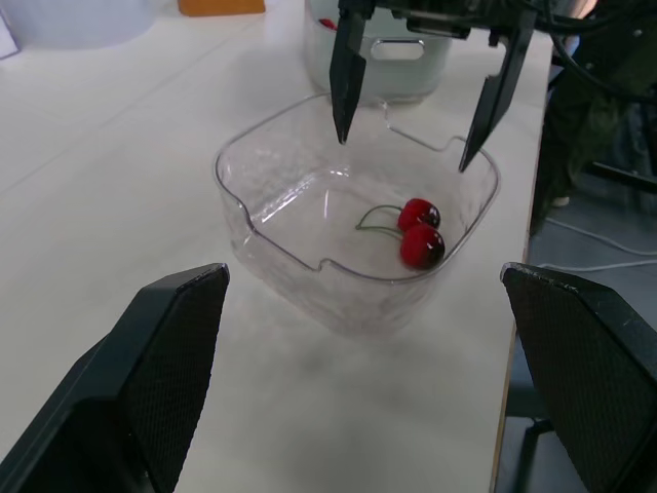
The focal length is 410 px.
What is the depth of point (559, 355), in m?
0.077
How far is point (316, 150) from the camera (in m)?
0.342
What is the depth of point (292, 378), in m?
0.232
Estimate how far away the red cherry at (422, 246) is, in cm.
28.0
